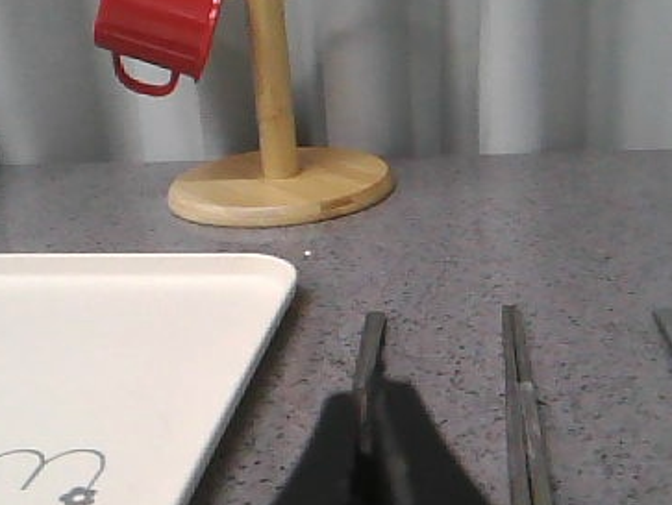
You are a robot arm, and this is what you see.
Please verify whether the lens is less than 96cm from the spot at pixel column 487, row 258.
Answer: Yes
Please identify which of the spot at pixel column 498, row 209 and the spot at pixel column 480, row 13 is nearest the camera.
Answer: spot at pixel column 498, row 209
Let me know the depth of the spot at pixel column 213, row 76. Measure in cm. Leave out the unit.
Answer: 68.3
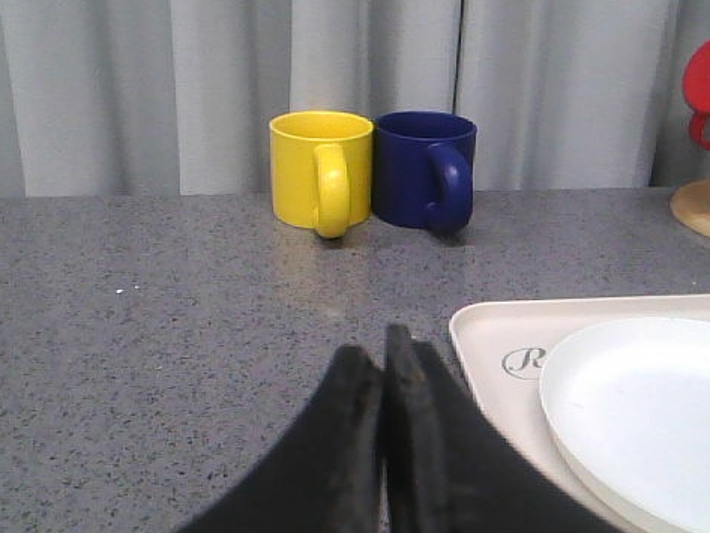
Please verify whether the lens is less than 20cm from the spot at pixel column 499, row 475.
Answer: Yes
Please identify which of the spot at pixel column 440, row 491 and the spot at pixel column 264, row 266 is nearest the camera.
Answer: spot at pixel column 440, row 491
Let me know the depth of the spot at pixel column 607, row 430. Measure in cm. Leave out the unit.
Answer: 39.3
